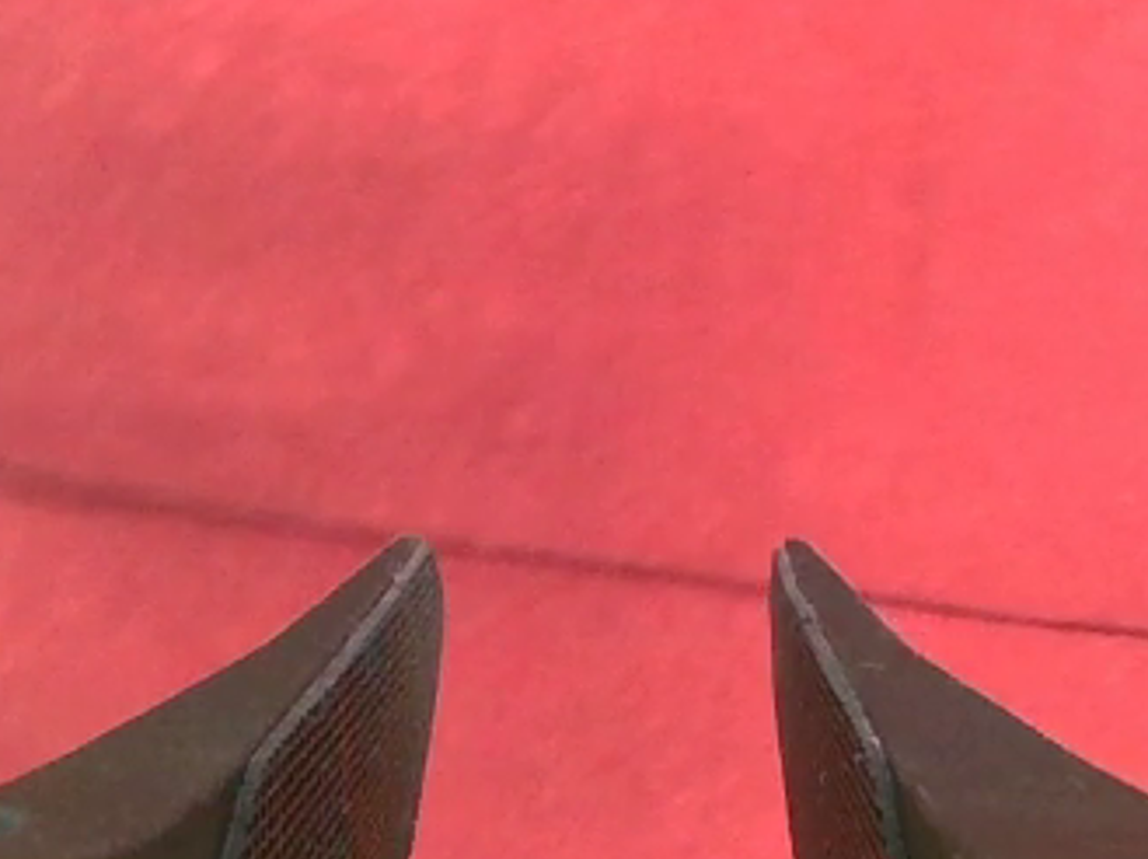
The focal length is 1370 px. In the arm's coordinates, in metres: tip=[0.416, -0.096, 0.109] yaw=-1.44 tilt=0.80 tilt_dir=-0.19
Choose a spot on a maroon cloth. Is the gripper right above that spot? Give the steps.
Maroon cloth: pixel (1052, 82)
Where the gripper would land: (457, 446)
Error right in the picture ≈ 0.112 m
Error up in the picture ≈ 0.064 m
Picture right, in the arm's axes = (cos(yaw), sin(yaw)) = (cos(-1.44), sin(-1.44)) = (0.130, -0.991)
Picture up, in the arm's axes = (-sin(yaw), cos(yaw)) = (0.991, 0.130)
Move = error right × picture right + error up × picture up = 0.112 × (0.130, -0.991) + 0.064 × (0.991, 0.130) = (0.078, -0.103) m
New position = tip + move = (0.416, -0.096) + (0.078, -0.103) = (0.494, -0.199) m
Length of the move = √(0.078² + (-0.103)²) = 0.129 m
Lined up (within 0.02 m)? 0.129 ≥ 0.02, so no
